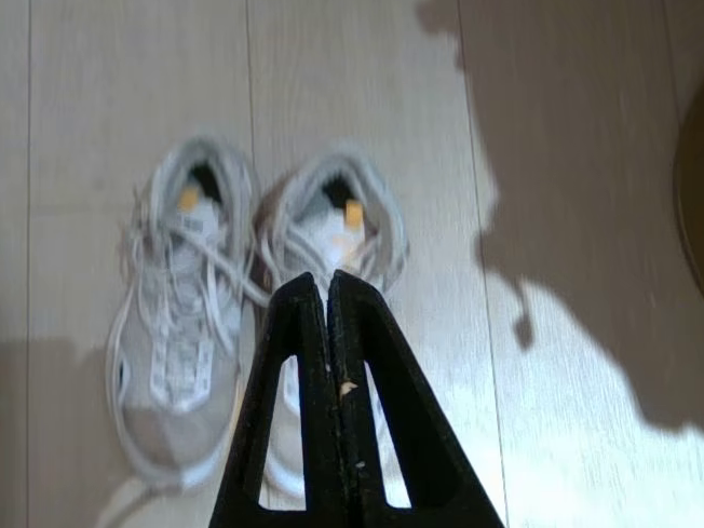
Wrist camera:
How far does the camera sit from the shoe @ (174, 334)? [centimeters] 54.8
